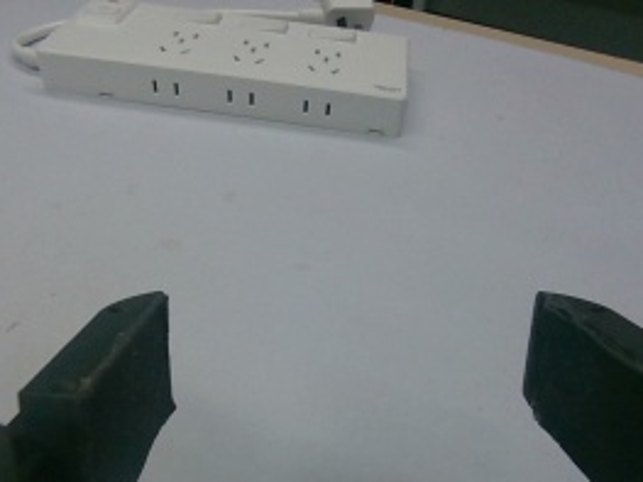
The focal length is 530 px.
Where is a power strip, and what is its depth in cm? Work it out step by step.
Location: (201, 59)
Opposite edges: (48, 38), (407, 87)
Apparent size = √((407 - 48)² + (87 - 38)²) = 362 px
True size ≈ 21.2 cm
Depth = focal length × true size / apparent size = 530 × 21.2 / 362 = 31.0 cm
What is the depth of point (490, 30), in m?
0.486
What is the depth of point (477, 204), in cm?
26.6
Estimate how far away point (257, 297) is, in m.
0.213
